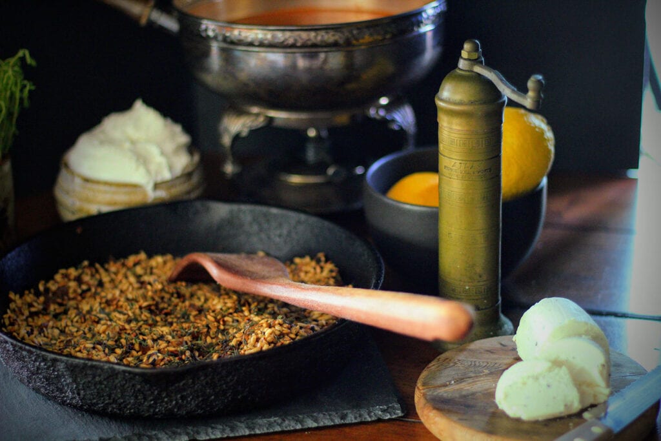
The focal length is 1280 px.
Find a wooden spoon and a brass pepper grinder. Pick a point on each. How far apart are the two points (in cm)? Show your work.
Wooden spoon: at (331, 297), depth ≈ 90.9 cm
Brass pepper grinder: at (472, 185), depth ≈ 96.3 cm
Difference in the image plane ≈ 13.4 cm
Depth difference = 96.3 − 90.9 = 5.4 cm
Distance = √(difference in the image plane² + depth difference²) = √(13.4² + 5.4²) = 14.4 cm
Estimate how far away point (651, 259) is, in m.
1.127
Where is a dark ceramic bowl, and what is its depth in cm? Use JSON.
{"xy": [421, 221], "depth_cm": 104.5}
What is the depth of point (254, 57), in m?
1.161
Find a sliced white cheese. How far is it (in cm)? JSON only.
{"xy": [555, 327], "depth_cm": 90.7}
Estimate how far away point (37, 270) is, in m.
1.101
